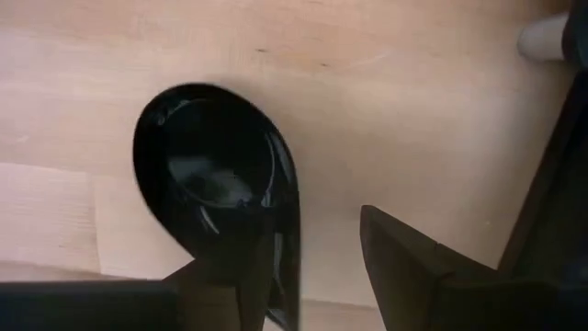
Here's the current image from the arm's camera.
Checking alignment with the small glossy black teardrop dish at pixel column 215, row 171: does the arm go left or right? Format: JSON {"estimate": "left"}
